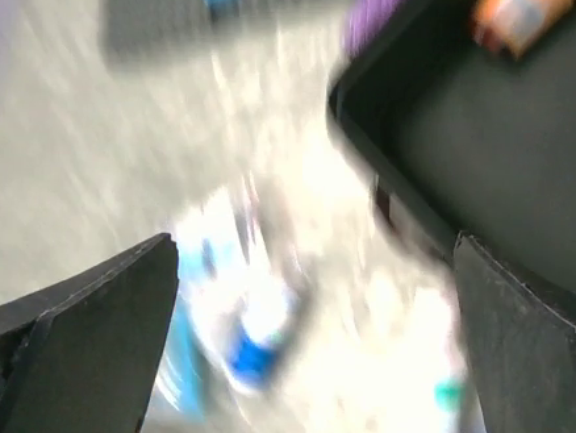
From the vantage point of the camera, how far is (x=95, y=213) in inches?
21.10

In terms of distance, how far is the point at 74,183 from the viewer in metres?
0.557

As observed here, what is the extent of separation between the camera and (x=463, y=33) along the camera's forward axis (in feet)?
1.103

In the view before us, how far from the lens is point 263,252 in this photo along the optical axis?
1.319 feet

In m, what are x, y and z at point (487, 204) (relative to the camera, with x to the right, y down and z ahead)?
(0.135, -0.008, 0.340)

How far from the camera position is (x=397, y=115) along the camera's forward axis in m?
0.365

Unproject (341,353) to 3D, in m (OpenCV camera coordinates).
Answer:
(0.040, 0.101, 0.391)

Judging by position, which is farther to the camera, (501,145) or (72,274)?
(72,274)

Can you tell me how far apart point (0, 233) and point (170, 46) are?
300 mm

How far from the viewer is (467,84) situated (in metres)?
0.350

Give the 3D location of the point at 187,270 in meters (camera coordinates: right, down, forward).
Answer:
(-0.080, 0.043, 0.429)

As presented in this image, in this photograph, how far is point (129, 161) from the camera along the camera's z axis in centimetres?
52.0

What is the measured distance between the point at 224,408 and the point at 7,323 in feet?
1.233

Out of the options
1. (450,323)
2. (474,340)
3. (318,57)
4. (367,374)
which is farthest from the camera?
(318,57)

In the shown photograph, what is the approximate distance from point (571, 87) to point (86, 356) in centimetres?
33.0

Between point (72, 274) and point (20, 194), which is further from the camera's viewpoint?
point (20, 194)

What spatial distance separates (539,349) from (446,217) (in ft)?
0.899

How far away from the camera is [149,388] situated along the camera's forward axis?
0.431ft

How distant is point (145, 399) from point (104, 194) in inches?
17.10

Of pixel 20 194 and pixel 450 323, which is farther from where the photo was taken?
pixel 20 194

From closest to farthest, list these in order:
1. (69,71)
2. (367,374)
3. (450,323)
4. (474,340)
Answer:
(474,340), (450,323), (367,374), (69,71)

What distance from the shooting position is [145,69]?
0.521 metres

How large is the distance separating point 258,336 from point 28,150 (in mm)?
378
